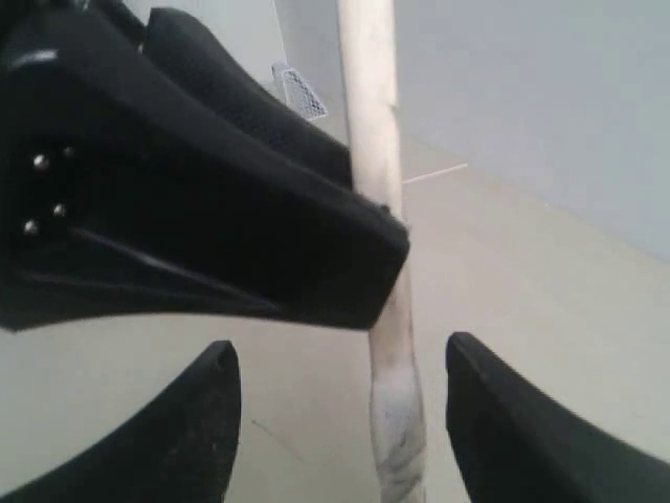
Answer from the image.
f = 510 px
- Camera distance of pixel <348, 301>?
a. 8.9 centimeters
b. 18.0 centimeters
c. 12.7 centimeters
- a. 8.9 centimeters
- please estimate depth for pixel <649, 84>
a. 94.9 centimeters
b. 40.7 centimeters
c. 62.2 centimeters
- b. 40.7 centimeters
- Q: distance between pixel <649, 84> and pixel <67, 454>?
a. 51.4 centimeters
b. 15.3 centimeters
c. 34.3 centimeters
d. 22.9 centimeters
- a. 51.4 centimeters
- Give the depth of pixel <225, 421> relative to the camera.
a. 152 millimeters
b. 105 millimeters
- b. 105 millimeters
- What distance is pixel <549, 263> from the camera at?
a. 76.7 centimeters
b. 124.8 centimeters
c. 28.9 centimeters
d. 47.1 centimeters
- d. 47.1 centimeters
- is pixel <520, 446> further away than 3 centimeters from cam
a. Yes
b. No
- a. Yes
